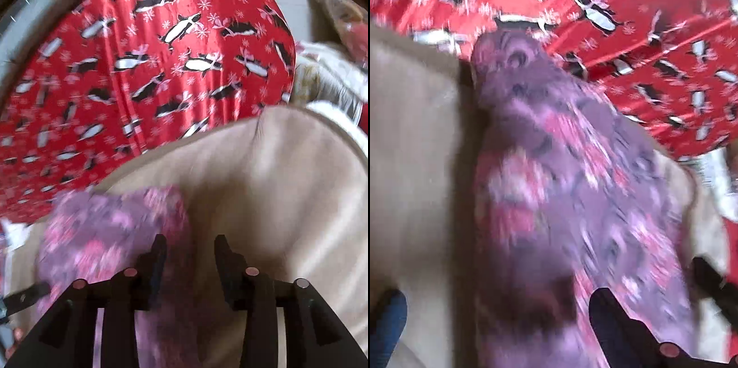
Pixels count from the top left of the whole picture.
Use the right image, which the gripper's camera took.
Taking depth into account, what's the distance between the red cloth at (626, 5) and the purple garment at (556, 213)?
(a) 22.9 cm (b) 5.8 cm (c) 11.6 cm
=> a
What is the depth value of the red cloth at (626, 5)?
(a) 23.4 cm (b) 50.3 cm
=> a
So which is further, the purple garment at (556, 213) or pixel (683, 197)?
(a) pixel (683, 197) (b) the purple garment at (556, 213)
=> a
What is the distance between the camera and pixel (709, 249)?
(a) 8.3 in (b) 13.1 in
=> b
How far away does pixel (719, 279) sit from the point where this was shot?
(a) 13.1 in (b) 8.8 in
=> b
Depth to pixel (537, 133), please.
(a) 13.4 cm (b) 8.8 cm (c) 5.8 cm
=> a
